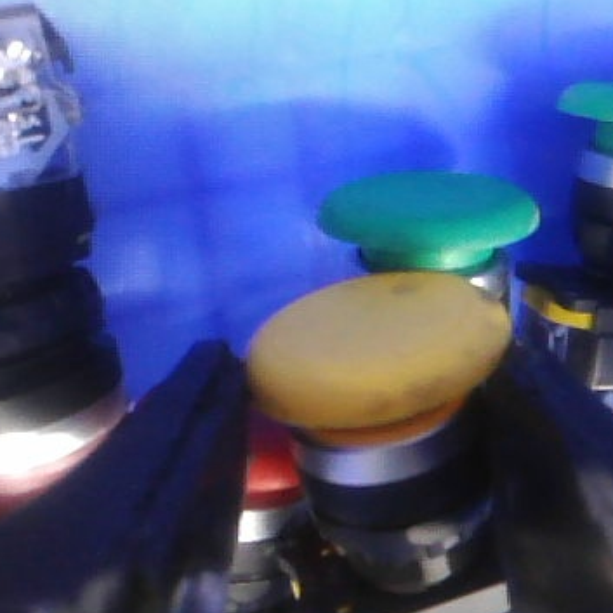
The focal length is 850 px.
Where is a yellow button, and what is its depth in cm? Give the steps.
Location: (379, 349)
Edges: (248, 371), (508, 328)
Size in pixels = sqrt((508 - 248)^2 + (371 - 328)^2) = 264 px
Physical size: about 3.5 cm
Depth = focal length * physical size / size in pixels = 850 * 3.5 / 264 = 11.3 cm
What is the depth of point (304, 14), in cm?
15.5
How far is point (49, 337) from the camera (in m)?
0.120
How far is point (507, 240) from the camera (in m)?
0.133
